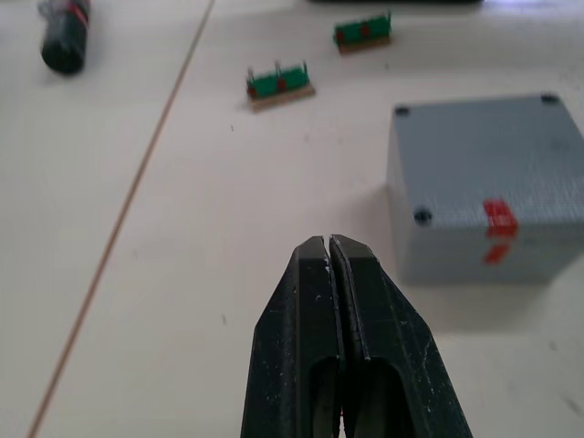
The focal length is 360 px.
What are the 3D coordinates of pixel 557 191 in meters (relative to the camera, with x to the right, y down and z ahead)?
(0.102, -0.010, 0.138)

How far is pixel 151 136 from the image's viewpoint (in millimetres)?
284

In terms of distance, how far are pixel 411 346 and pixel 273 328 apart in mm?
24

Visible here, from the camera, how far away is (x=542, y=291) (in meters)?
0.171

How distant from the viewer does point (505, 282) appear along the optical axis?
0.174 metres

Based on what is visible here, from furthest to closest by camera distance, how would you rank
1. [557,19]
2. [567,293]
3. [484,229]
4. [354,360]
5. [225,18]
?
[225,18] → [557,19] → [567,293] → [484,229] → [354,360]

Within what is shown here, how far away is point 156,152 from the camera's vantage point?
272mm

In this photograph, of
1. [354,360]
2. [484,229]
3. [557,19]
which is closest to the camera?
[354,360]

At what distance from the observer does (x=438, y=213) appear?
0.465 ft

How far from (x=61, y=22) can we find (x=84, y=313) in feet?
0.975

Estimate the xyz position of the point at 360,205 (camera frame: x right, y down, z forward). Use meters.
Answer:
(0.041, -0.007, 0.217)

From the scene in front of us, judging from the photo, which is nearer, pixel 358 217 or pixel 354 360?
pixel 354 360

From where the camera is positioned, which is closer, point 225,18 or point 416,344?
point 416,344

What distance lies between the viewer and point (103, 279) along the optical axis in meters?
0.219

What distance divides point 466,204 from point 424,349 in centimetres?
9.7

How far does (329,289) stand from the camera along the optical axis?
71 millimetres

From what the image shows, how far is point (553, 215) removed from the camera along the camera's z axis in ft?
0.433

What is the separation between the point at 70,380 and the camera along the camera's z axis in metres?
0.188

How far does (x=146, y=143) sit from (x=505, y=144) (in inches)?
9.61

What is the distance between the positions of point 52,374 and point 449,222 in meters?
0.216

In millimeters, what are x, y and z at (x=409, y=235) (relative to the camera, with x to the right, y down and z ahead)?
(49, 8, 151)

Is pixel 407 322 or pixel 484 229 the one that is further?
pixel 484 229

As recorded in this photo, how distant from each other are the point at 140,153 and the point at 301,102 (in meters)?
0.130
